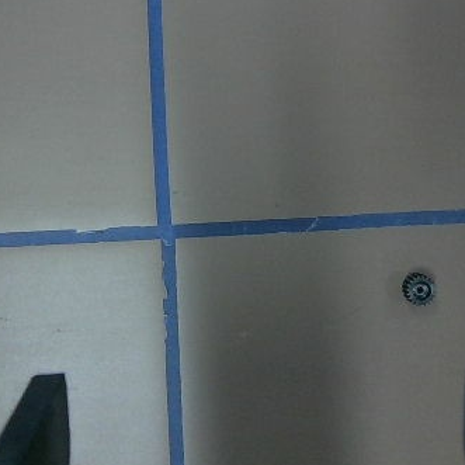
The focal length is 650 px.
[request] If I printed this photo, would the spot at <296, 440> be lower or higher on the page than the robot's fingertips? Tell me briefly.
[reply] In the photo, the spot at <296, 440> appears lower than the robot's fingertips.
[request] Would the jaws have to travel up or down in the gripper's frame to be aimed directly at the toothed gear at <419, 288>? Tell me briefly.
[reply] Move down.
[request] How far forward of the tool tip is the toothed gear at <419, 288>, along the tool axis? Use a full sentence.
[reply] The axial distance from the jaws to the toothed gear at <419, 288> is 294 millimetres.
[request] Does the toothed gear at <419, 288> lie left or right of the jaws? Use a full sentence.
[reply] In the photo, the toothed gear at <419, 288> is found to the right of the gripper.
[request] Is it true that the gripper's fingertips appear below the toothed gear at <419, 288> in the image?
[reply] Yes.
